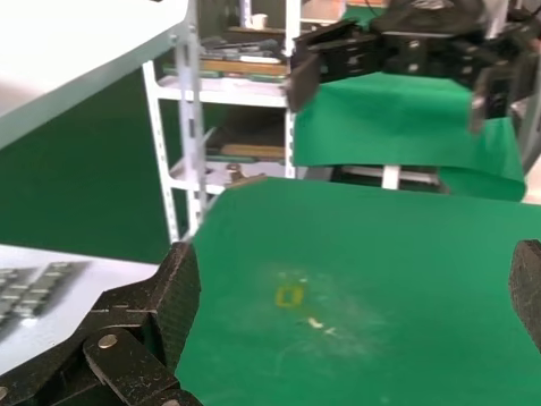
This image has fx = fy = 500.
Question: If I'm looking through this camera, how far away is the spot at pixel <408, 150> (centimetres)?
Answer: 140.0 cm, roughly.

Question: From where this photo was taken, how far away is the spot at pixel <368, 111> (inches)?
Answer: Depth: 54.2 in.

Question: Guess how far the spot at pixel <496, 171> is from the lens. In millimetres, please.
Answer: Roughly 1306 mm.

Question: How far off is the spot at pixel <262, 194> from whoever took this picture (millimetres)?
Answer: Somewhere near 785 mm.

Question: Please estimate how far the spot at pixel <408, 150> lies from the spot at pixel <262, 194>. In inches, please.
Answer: Around 29.6 in.

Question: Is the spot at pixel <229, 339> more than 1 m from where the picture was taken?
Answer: no

